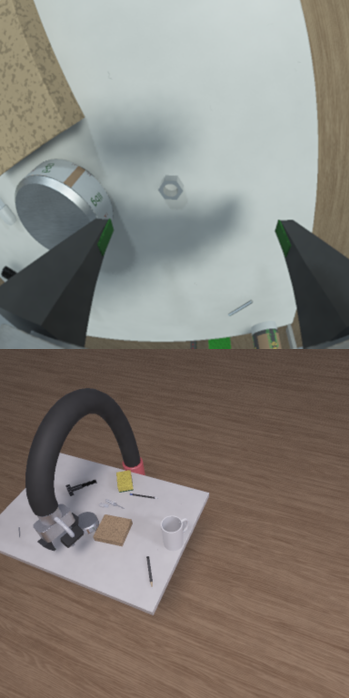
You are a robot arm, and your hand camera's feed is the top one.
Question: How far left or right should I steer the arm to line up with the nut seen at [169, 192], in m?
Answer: 0.019 metres to the left.

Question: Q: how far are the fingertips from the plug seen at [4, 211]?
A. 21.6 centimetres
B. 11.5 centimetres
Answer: A. 21.6 centimetres

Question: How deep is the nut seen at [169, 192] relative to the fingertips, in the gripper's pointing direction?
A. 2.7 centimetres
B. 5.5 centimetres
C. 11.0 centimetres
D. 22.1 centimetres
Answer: B. 5.5 centimetres

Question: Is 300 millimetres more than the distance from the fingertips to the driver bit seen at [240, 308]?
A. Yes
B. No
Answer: A. Yes

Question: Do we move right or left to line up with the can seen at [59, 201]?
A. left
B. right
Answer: A. left

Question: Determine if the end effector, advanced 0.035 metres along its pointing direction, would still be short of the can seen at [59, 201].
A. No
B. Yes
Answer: A. No

